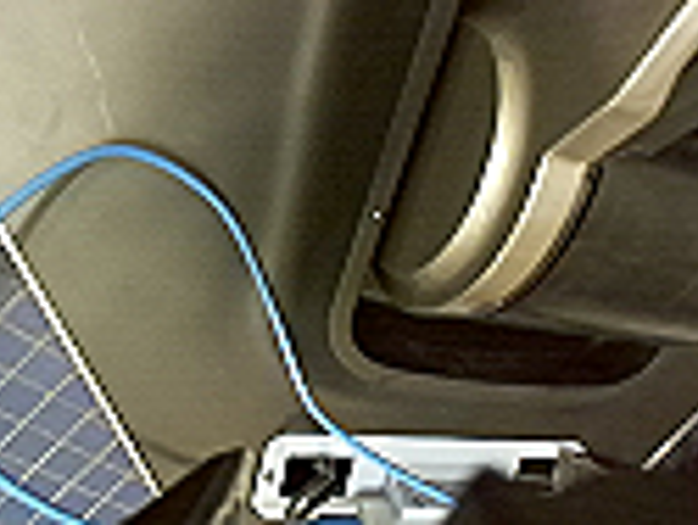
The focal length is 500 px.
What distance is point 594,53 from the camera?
5.57 inches

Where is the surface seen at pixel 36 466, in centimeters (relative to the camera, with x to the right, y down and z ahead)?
(-39.8, 26.0, 60.0)

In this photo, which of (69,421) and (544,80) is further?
(69,421)

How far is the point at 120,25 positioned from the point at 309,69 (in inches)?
2.92

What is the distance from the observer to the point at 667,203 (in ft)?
0.567

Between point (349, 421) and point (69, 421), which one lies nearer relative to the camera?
point (349, 421)

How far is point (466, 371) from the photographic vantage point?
0.890 feet

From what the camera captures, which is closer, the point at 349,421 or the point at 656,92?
the point at 656,92

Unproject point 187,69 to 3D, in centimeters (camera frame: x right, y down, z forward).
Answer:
(-6.4, -7.6, 19.5)

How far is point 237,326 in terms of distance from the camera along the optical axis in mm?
237

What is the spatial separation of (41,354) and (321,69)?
1.700ft

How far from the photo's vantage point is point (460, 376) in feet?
0.863

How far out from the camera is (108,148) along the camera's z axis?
0.606ft

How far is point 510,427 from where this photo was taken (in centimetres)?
31.6

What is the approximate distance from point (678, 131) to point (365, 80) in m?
0.113

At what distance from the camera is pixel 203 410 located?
0.808 ft

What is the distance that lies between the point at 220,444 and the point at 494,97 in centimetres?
20.8

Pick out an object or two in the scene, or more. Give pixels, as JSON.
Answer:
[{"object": "blue cable", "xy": [120, 153]}]
